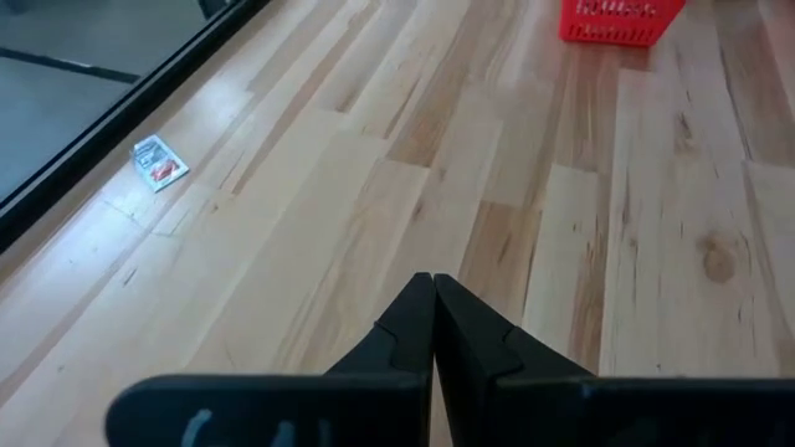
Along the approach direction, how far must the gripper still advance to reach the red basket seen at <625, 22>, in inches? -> 12.6 inches
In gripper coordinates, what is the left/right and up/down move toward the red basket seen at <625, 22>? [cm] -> 19.9 centimetres right, then 10.9 centimetres up
